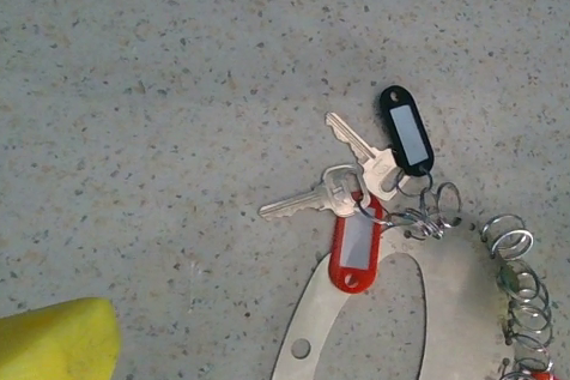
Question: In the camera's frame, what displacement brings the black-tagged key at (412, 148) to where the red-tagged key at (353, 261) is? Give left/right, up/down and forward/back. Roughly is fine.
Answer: 31 millimeters left, 55 millimeters down, 16 millimeters back

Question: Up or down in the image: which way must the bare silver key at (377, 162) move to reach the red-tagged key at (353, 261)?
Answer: down

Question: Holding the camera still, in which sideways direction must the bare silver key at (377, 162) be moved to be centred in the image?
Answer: left

